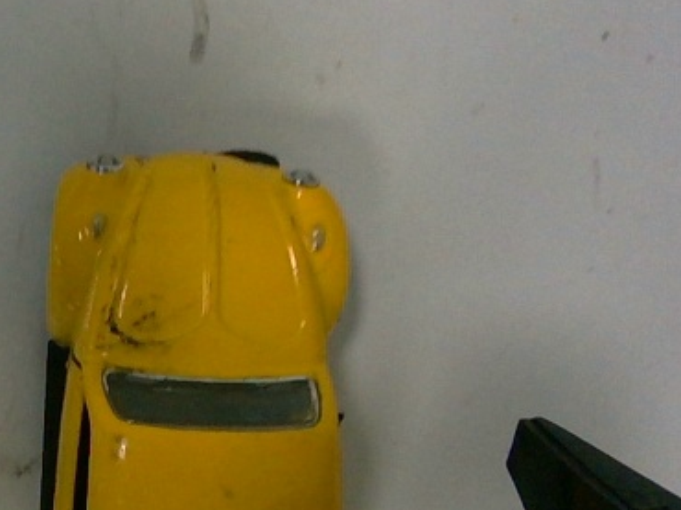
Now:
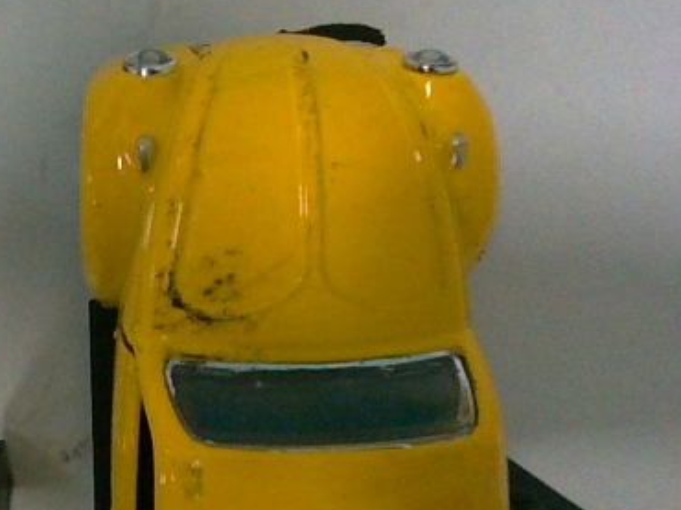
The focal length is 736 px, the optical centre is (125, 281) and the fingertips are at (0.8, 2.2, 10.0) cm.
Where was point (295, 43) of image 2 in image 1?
[210, 159]
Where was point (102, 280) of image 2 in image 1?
[59, 322]
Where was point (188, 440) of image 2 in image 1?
[116, 420]
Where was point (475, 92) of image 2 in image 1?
[332, 201]
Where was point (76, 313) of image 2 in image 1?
[36, 354]
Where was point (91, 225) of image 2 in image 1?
[55, 281]
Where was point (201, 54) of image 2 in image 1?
[142, 162]
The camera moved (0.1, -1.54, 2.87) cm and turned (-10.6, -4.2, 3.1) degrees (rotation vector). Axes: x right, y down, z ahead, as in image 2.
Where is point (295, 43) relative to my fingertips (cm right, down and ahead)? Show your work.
In image 1: (210, 159)
Lens distortion: small
With the camera's turn undone = (210, 159) rotated by (10.6, 4.2, -3.1) degrees = (260, 4)
Shift in y = 4 - 43 = -39 px
Pixels from centre = 4 - 281 = -277 px
Depth = (focal length * move down - pixels from centre * move ahead) / shift = (736 * (-1.54) - (-277) * 2.87) / (-39) = (-1133.44 - (-794.99)) / (-39) = -338.45 / (-39) = 8.7 cm
Right of the camera = (x - centre x) * depth / focal length = (295 - 125) * 8.7 / 736 = 2.0 cm
Down from the camera = (y - centre y) * depth / focal length = (43 - 281) * 8.7 / 736 = -2.8 cm
Offset = (right, down, depth) - fingertips = (2.0, -2.8, 8.7) - (0.8, 2.2, 10.0) = (1.2, -5.0, -1.3) cm
Between the fingers? no
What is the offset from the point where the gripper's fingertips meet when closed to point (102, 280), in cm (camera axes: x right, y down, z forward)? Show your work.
In image 1: (59, 322)
Lens distortion: small
With the camera's turn undone = (59, 322) rotated by (10.6, 4.2, -3.1) degrees = (112, 187)
Shift in y = 187 - 280 = -93 px
Pixels from centre = 187 - 281 = -94 px
Depth = (focal length * move down - pixels from centre * move ahead) / shift = (736 * (-1.54) - (-94) * 2.87) / (-93) = (-1133.44 - (-269.78)) / (-93) = -863.66 / (-93) = 9.3 cm
Right of the camera = (x - centre x) * depth / focal length = (102 - 125) * 9.3 / 736 = -0.3 cm
Down from the camera = (y - centre y) * depth / focal length = (280 - 281) * 9.3 / 736 = 0.0 cm
Offset = (right, down, depth) - fingertips = (-0.3, 0.0, 9.3) - (0.8, 2.2, 10.0) = (-1.1, -2.2, -0.7) cm
Between the fingers? no
